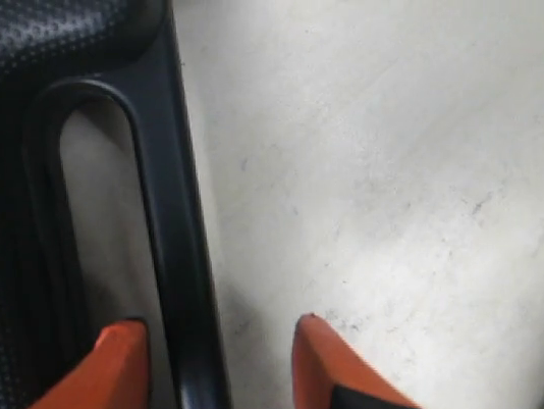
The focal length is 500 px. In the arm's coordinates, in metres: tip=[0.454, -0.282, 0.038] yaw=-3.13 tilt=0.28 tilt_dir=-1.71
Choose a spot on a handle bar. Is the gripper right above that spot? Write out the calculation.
Handle bar: at (169, 195)
Where the gripper would land: (223, 354)
Offset right in the picture ≈ -0.013 m
Offset up in the picture ≈ 0.038 m
Picture right, in the arm's axes = (cos(yaw), sin(yaw)) = (cos(-3.13), sin(-3.13)) = (-1.000, -0.012)
Picture up, in the arm's axes = (-sin(yaw), cos(yaw)) = (0.012, -1.000)
Move = offset right × picture right + offset up × picture up = -0.013 × (-1.000, -0.012) + 0.038 × (0.012, -1.000) = (0.013, -0.038) m
Target = tip + move = (0.454, -0.282) + (0.013, -0.038) = (0.467, -0.320) m
Length of the move = √(0.013² + (-0.038)²) = 0.040 m
Lined up (within 0.02 m)? 0.040 ≥ 0.02, so no
